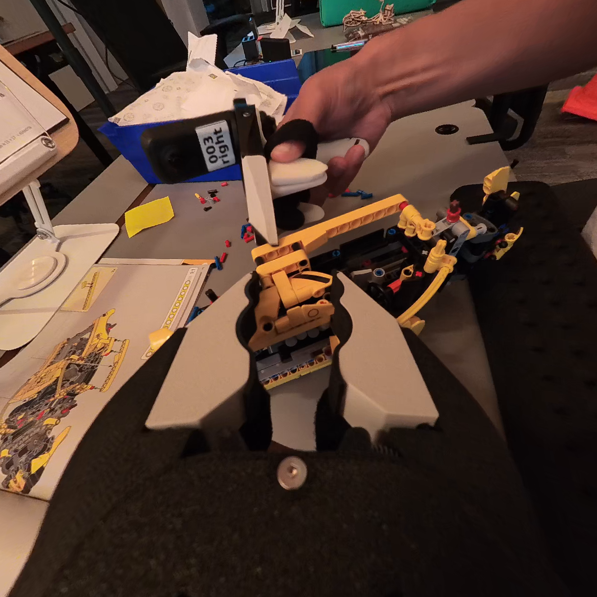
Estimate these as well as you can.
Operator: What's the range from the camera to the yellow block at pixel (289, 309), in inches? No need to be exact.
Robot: 5 in
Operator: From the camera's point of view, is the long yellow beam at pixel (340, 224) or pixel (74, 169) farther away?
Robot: pixel (74, 169)
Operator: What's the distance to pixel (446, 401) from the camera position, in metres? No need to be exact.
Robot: 0.07 m
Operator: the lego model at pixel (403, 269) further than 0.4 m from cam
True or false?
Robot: false
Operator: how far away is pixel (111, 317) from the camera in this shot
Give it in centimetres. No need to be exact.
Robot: 30 cm
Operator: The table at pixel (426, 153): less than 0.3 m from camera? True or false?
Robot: false
